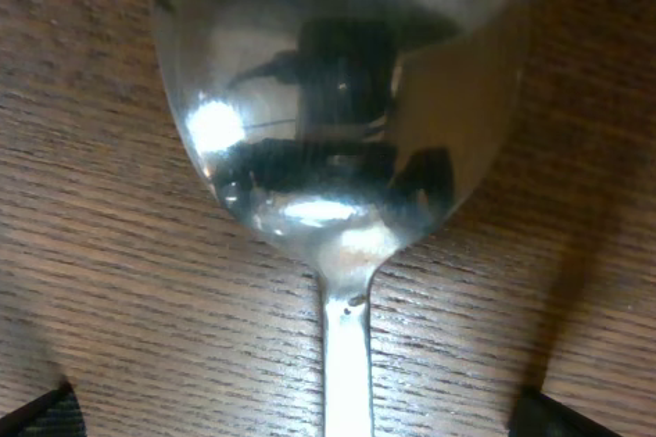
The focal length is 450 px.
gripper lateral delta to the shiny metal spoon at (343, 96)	0.3 in right.
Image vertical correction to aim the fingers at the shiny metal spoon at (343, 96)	Up.
